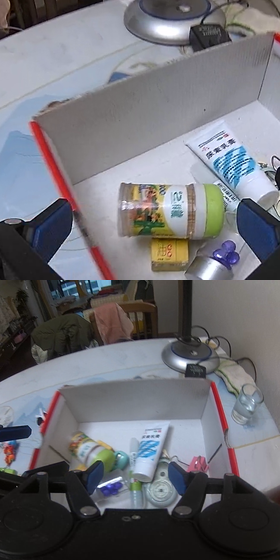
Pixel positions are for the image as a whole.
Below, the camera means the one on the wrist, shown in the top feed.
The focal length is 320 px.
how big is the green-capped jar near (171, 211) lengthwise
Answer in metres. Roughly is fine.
I make the green-capped jar near (171, 211) about 0.08 metres.
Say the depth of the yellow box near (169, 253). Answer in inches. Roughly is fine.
Its depth is about 10 inches.
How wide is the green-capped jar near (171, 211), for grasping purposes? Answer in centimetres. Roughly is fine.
roughly 4 centimetres
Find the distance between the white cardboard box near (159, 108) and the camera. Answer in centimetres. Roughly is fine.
Estimated at 33 centimetres.
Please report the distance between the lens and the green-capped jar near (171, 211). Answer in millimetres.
Depth: 235 millimetres.
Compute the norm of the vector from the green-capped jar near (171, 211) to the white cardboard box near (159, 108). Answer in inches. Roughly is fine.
They're about 5 inches apart.
